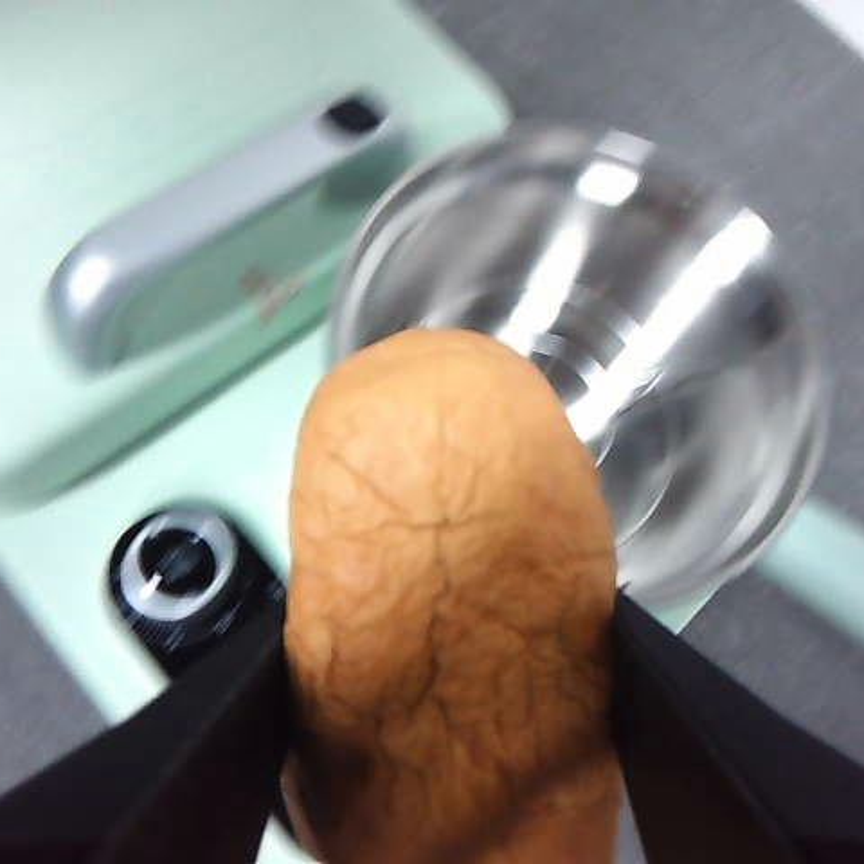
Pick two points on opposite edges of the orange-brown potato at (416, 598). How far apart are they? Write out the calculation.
True size ≈ 4.4 cm
Opposite edges: (289, 602), (613, 593)
Size in pixels = √((613 − 289)² + (602 − 593)²) = 324 px
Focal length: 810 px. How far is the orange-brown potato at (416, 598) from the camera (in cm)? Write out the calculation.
Distance = focal length × true size / size in pixels = 810 × 4.4 / 324 = 11.0 cm
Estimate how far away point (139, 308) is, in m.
0.260
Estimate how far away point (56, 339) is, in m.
0.254
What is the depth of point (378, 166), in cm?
29.1
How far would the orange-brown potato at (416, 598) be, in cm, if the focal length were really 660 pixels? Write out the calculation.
Distance = focal length × true size / size in pixels = 660 × 4.4 / 324 = 9.0 cm
